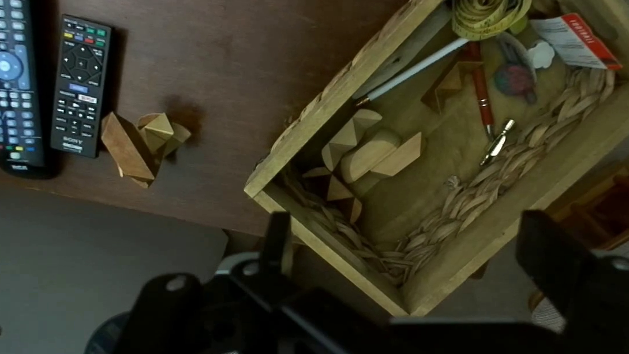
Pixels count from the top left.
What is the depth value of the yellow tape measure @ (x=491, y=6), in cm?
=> 35.9
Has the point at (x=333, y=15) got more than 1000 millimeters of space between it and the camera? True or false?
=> False.
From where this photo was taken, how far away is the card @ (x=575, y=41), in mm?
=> 356
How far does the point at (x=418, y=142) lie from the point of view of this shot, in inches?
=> 16.7
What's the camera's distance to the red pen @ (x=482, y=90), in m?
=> 0.418
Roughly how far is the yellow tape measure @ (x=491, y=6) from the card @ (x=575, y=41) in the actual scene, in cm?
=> 7.8
